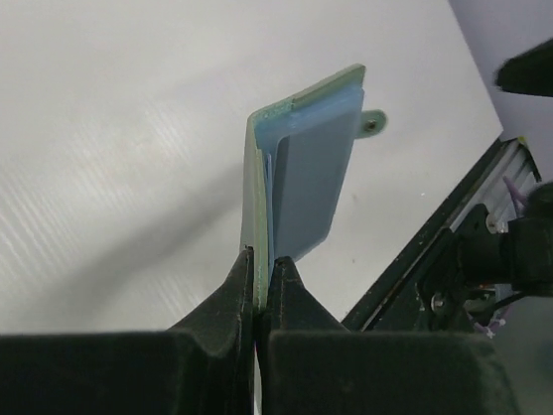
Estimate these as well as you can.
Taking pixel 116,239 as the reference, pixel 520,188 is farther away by 36.9 cm.
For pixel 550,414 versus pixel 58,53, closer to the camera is pixel 58,53.
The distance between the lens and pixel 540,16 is 56.1 cm.
